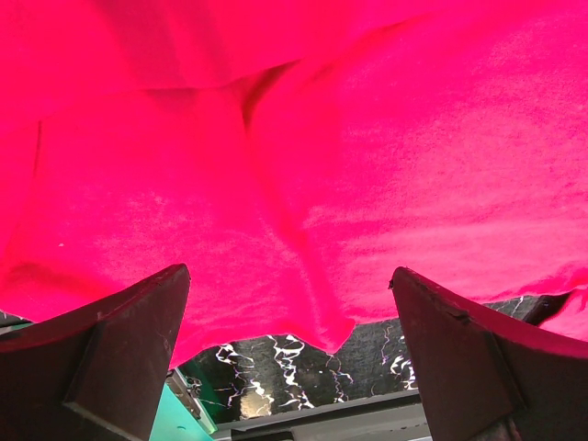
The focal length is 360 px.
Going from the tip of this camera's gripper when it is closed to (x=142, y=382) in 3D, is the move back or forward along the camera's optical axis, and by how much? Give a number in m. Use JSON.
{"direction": "back", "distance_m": 0.044}

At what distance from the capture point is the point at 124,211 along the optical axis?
0.191 meters

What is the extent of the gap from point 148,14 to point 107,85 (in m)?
0.035

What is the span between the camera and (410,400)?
42.5cm

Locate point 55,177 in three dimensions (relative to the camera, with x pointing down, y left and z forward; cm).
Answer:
(-2.3, 11.7, 17.3)

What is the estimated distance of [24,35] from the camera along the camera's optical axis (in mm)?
132

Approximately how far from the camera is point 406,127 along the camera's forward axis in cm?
18.0

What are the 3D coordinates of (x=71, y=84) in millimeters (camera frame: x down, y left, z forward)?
(-57, 92, 146)

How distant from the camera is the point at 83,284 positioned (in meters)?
0.216

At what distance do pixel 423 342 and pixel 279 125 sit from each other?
0.368ft

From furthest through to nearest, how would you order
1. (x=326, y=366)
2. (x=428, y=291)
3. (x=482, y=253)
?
(x=326, y=366) → (x=482, y=253) → (x=428, y=291)

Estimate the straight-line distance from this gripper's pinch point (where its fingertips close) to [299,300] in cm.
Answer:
10.9

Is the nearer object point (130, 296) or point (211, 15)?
point (130, 296)

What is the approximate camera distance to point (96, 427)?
0.265 feet

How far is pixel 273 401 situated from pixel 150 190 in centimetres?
28.6

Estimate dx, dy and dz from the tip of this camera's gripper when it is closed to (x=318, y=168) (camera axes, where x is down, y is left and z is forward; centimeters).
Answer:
(-4.8, -1.4, 4.0)

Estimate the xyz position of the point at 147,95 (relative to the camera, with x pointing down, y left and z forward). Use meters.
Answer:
(-0.056, 0.064, 0.154)

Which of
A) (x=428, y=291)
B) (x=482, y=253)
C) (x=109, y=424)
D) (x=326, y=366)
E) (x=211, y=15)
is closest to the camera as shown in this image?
(x=109, y=424)

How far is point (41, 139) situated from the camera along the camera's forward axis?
160mm

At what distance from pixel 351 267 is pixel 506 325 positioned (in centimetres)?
16.1

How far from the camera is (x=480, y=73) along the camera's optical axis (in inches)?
6.47

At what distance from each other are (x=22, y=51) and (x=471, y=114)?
0.649 feet

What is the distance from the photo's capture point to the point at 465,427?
88 millimetres

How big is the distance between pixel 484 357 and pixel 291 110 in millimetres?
127

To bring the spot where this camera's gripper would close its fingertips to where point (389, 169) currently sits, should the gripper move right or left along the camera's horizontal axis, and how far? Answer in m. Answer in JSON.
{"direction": "right", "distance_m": 0.053}

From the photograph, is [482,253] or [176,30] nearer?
[176,30]

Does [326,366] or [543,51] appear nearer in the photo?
[543,51]
